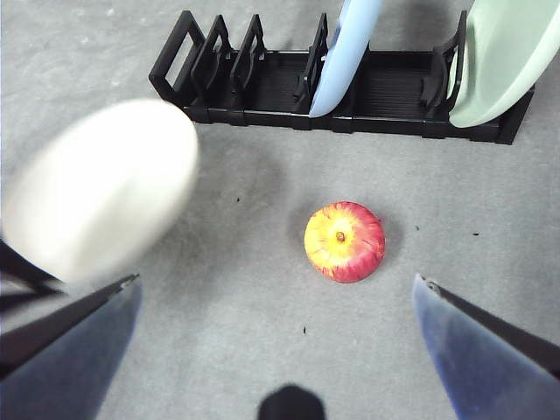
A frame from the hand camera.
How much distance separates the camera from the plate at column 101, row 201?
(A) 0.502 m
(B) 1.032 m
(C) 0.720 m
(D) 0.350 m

(D) 0.350 m

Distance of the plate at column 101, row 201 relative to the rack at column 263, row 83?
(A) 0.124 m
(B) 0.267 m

(B) 0.267 m

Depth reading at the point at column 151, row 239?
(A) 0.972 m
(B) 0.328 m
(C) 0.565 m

(B) 0.328 m

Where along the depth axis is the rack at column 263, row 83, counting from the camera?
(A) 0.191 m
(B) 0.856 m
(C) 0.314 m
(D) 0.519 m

(D) 0.519 m

